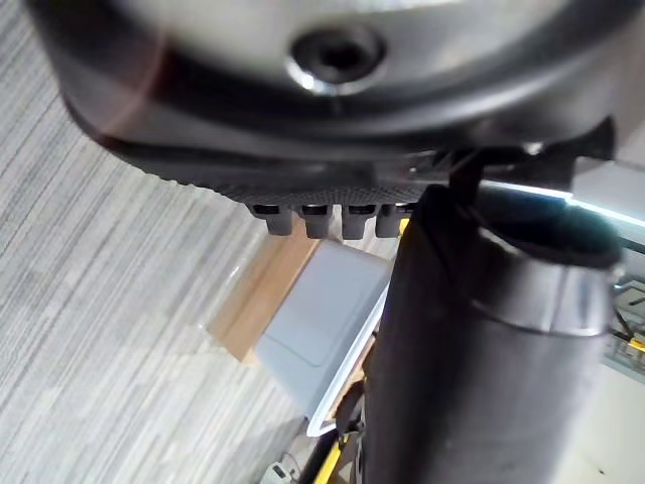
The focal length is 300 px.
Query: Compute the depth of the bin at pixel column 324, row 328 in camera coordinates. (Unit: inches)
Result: 37.2
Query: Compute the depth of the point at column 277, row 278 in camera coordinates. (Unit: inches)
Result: 42.0
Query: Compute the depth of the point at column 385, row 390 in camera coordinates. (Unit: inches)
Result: 2.4
